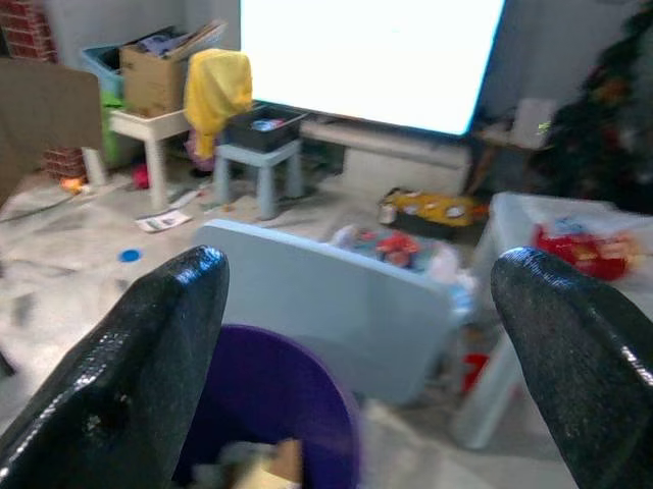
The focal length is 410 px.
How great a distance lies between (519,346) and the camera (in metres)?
0.092

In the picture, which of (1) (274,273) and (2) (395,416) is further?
(2) (395,416)

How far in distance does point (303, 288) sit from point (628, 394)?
0.441 m

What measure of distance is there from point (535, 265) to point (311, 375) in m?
0.348

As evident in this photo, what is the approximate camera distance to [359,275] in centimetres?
46.4

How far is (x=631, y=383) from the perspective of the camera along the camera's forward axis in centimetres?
6.0

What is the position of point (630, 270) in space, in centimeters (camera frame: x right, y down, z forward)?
(51.4, 5.5, 70.4)

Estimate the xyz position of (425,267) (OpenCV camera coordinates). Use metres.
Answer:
(0.279, 0.082, 1.177)

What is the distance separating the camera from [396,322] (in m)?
0.466

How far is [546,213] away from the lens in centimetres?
96.5

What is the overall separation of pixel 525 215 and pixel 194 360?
0.997 meters

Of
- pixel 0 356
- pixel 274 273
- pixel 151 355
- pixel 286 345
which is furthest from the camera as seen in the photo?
pixel 0 356

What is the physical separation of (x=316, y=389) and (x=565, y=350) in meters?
0.361

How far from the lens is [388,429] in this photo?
92.0 cm

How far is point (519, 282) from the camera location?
0.296ft

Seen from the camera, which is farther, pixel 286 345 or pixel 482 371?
pixel 482 371

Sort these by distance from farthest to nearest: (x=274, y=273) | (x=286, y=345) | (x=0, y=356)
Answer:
(x=0, y=356)
(x=274, y=273)
(x=286, y=345)

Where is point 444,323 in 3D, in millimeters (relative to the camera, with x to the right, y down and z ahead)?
(126, 92, 447)

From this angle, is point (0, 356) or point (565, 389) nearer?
point (565, 389)

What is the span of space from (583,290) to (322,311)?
43.0 cm

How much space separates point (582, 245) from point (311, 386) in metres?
0.568

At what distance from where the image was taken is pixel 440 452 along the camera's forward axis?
0.888 metres

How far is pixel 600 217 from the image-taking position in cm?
95.5
